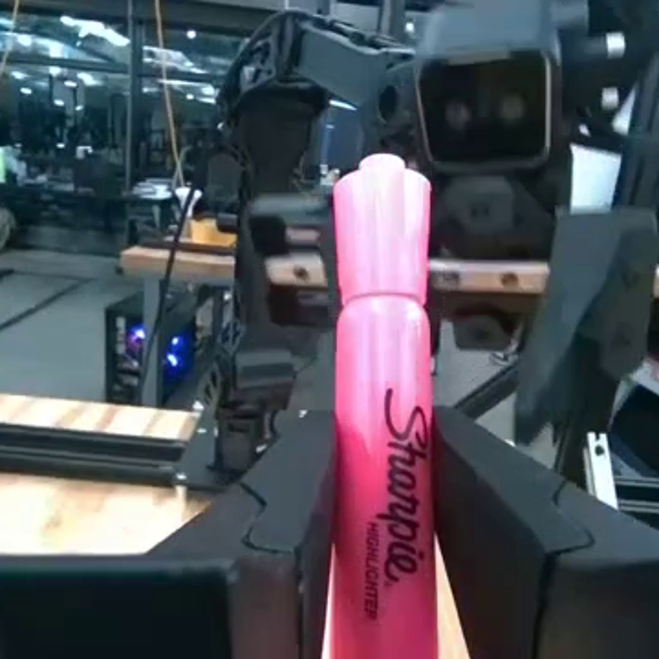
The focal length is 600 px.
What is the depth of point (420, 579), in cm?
9.0
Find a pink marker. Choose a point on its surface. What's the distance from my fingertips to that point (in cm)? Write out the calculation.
Where the fingertips would meet: pixel (386, 438), depth ≈ 11.0 cm
Pink marker: pixel (383, 570), depth ≈ 8.9 cm
Forward = object depth - fingertip depth = 8.9 - 11.0 = -2.1 cm
Right of the fingertips ≈ -0.2 cm
Down from the fingertips ≈ 1.6 cm
Total distance = √(forward² + right² + down²) = √((-2.1)² + (-0.2)² + 1.6²) = 2.6 cm
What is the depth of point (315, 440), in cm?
9.0
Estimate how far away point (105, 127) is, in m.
4.406
